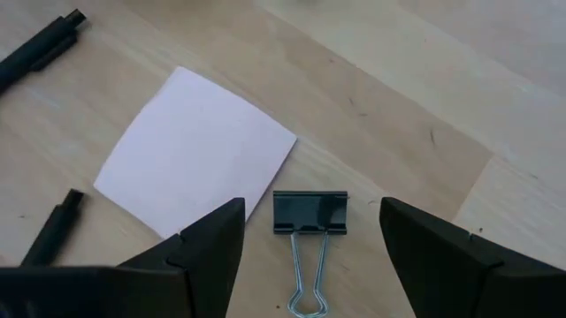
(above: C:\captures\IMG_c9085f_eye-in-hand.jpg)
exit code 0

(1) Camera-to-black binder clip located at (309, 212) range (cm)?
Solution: 12.6
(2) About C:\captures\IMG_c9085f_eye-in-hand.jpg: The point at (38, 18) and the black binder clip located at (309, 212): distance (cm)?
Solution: 19.7
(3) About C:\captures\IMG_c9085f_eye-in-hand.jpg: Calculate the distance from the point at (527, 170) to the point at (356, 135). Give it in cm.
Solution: 8.1
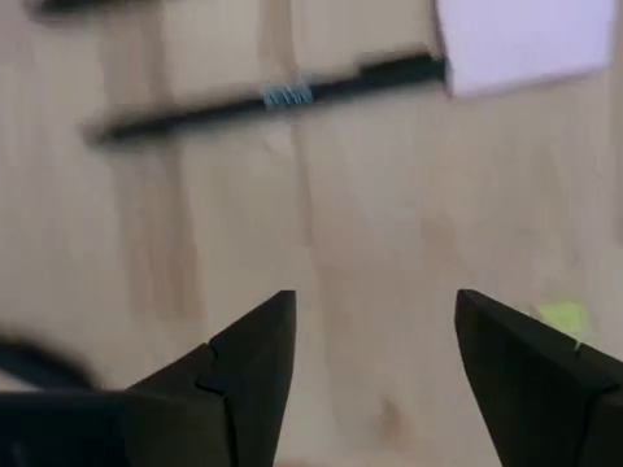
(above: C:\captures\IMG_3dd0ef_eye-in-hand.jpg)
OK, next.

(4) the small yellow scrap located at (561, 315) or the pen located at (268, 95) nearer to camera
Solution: pen
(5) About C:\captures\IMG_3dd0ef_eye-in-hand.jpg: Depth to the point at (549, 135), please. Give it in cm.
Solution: 17.6
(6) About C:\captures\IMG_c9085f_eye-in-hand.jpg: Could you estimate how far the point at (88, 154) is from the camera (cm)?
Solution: 14.6
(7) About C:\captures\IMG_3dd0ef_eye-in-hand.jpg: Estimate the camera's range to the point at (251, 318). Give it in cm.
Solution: 8.6
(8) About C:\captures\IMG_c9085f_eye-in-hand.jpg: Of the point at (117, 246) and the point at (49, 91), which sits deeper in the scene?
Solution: point at (49, 91)
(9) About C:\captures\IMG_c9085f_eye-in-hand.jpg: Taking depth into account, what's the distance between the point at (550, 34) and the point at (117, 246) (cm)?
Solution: 24.4
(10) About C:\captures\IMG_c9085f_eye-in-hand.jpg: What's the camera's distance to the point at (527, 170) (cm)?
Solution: 13.2
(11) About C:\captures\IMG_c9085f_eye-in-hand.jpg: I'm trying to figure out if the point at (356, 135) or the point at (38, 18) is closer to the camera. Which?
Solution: point at (356, 135)
